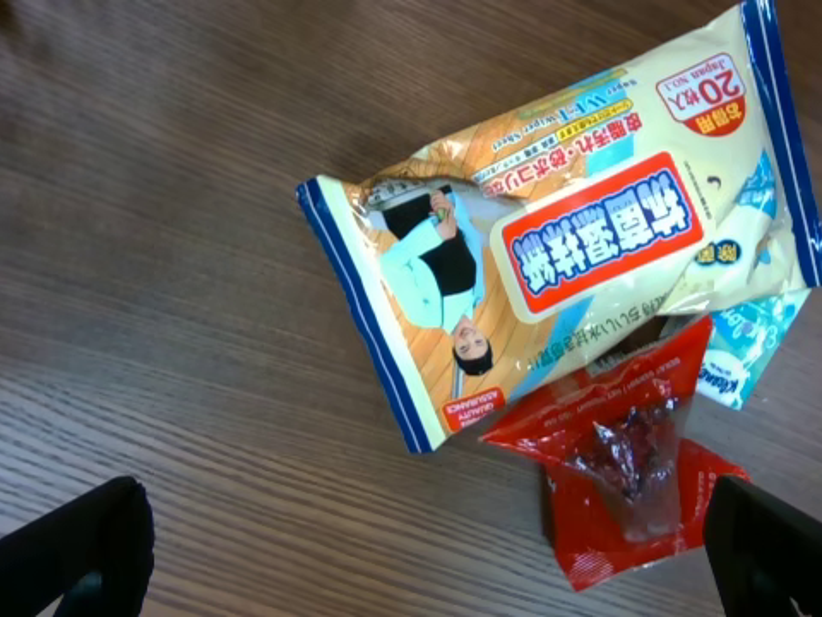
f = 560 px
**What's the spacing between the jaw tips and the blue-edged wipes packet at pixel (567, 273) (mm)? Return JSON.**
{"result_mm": 174}

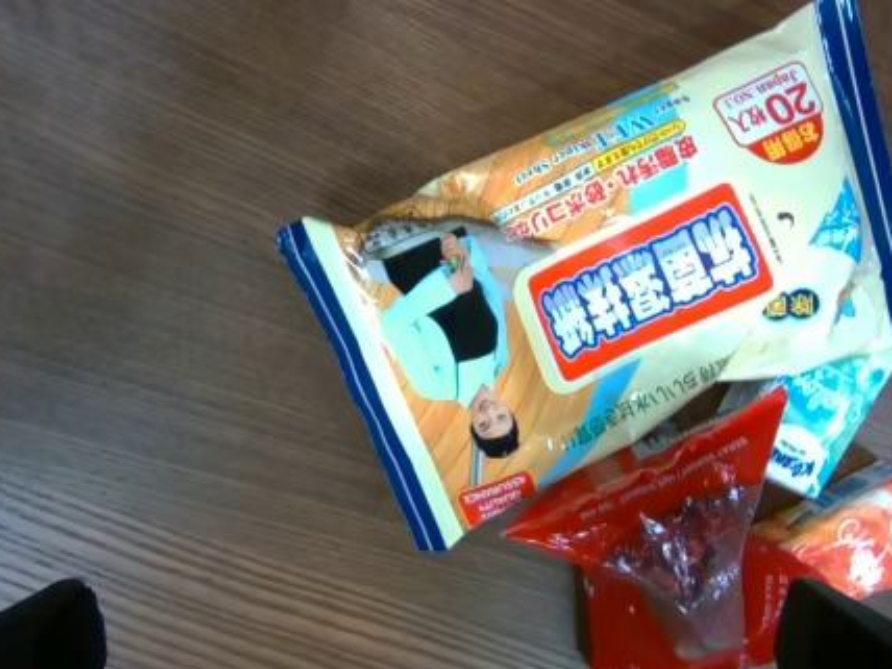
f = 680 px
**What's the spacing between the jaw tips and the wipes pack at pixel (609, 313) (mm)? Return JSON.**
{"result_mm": 176}

